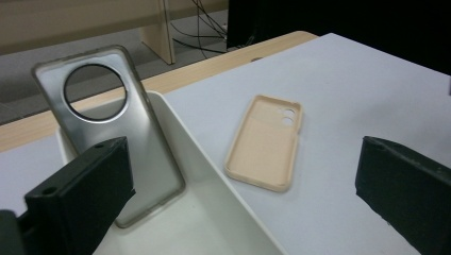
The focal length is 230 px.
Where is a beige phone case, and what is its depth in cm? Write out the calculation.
Location: (262, 153)
Edge pixels: (235, 136), (296, 148)
Apparent size = sqrt((296 - 235)**2 + (148 - 136)**2) = 62 px
Physical size ~ 8.4 cm
Distance = focal length * physical size / apparent size = 230 * 8.4 / 62 = 31.2 cm
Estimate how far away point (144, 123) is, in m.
0.233
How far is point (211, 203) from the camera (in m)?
0.215
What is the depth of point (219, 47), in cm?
201.1
